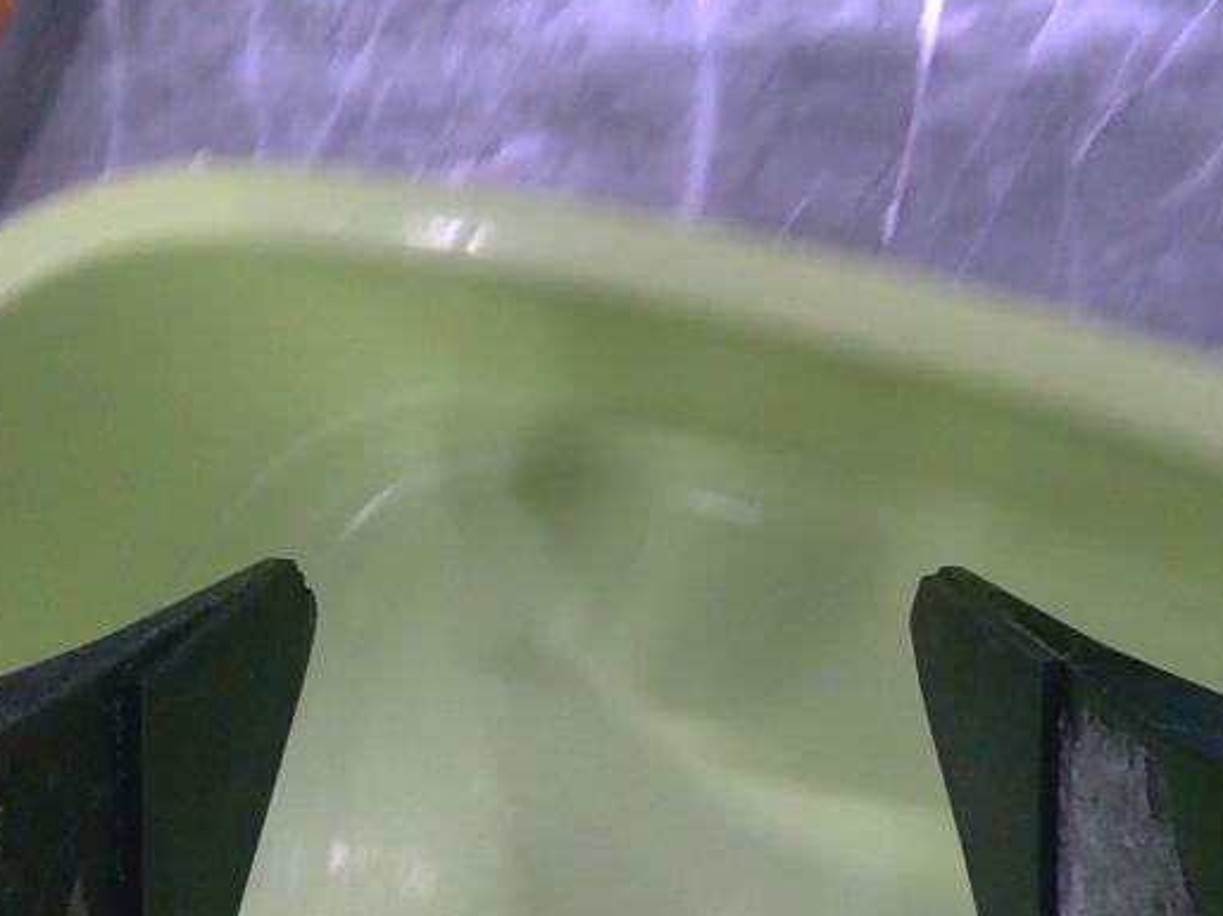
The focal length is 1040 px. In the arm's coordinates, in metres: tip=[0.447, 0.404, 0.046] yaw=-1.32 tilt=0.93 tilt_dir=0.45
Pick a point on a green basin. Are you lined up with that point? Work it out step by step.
Green basin: pixel (612, 443)
Where the gripper would land if lowered straight down: (659, 579)
Gap right in the picture ≈ -0.008 m
Gap up in the picture ≈ 0.023 m
Picture right, in the arm's axes = (cos(yaw), sin(yaw)) = (cos(-1.32), sin(-1.32)) = (0.248, -0.969)
Picture up, in the arm's axes = (-sin(yaw), cos(yaw)) = (0.969, 0.248)
Move = gap right · picture right + gap up · picture up = -0.008 · (0.248, -0.969) + 0.023 · (0.969, 0.248) = (0.020, 0.013) m
Goal = tip + move = (0.447, 0.404) + (0.020, 0.013) = (0.467, 0.417) m
Length of the move = √(0.020² + 0.013²) = 0.024 m
Lined up (within 0.02 m)? 0.024 ≥ 0.02, so no
